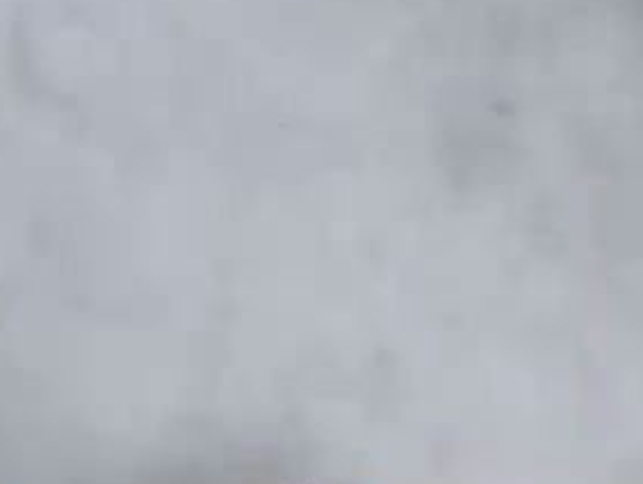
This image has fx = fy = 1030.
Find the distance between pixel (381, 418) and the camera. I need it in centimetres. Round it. It's roughly 15 cm from the lens.
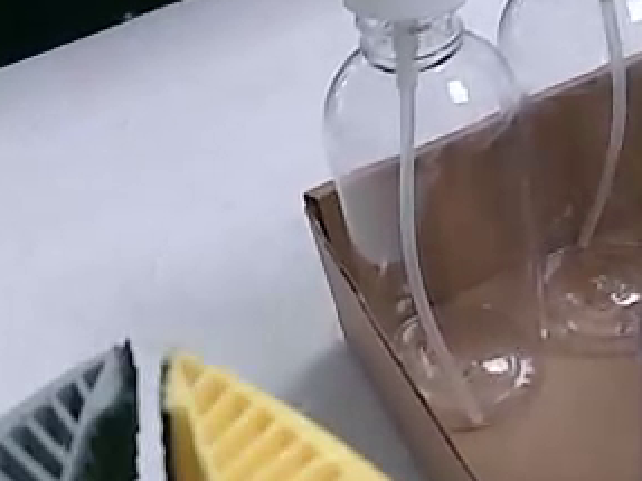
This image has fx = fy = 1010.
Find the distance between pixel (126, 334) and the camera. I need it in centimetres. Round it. It's roughly 30 cm from the lens.
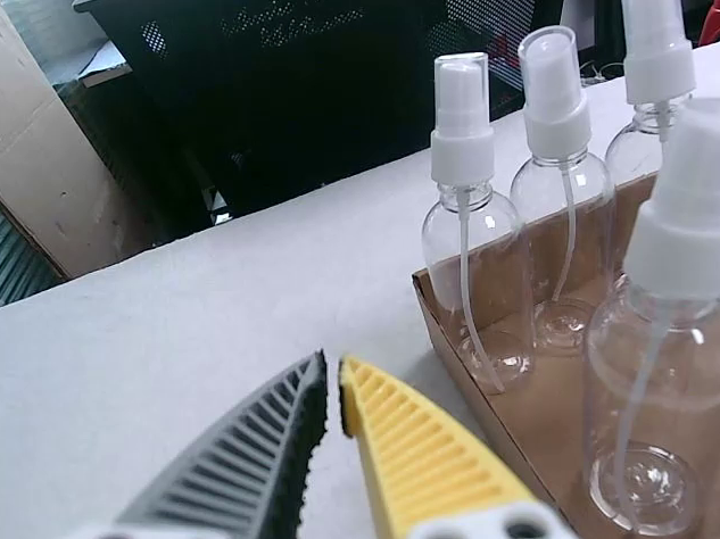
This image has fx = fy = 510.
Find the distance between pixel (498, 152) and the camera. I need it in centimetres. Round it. It's roughly 43 cm from the lens.
